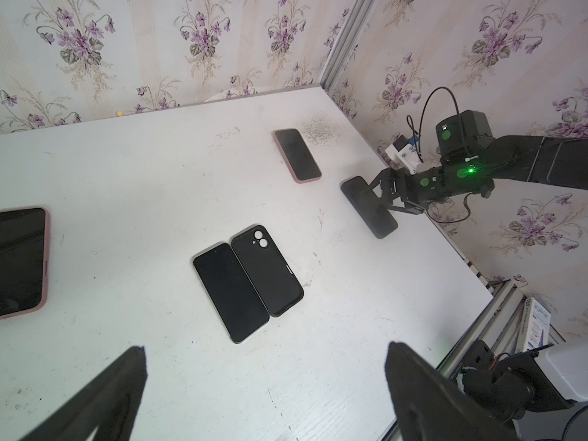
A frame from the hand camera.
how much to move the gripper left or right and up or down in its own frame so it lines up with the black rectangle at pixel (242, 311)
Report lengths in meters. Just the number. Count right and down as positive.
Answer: -0.043, 0.220
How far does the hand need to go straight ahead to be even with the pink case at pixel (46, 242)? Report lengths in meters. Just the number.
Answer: 0.251
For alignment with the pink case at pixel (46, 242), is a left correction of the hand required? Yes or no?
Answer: yes
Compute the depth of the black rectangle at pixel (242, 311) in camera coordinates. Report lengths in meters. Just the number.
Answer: 0.401
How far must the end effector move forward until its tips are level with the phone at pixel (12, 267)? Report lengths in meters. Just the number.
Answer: 0.214
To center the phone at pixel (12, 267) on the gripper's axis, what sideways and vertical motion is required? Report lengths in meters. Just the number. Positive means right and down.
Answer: -0.354, 0.123
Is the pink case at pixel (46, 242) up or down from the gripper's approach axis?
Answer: down
